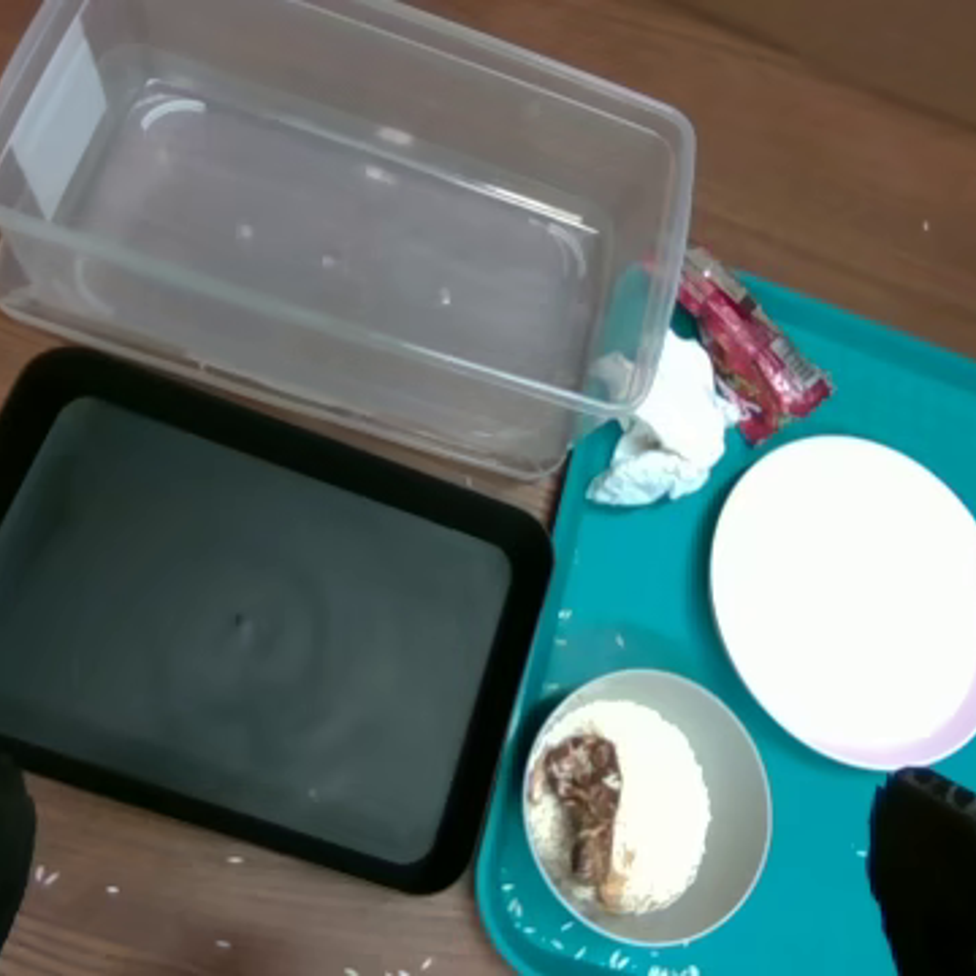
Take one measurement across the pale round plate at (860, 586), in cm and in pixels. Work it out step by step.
True size ≈ 18.7 cm
Edges: (784, 449), (938, 757)
Size in pixels = √((938 - 784)² + (757 - 449)²) = 344 px
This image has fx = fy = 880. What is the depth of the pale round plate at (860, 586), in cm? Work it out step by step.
Depth = focal length · true size / size in pixels = 880 · 18.7 / 344 = 47.8 cm
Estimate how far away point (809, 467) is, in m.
0.51
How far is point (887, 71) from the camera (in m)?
0.62
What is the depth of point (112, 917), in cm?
38.3
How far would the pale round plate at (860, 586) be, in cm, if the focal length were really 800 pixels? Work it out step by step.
Depth = focal length · true size / size in pixels = 800 · 18.7 / 344 = 43.5 cm
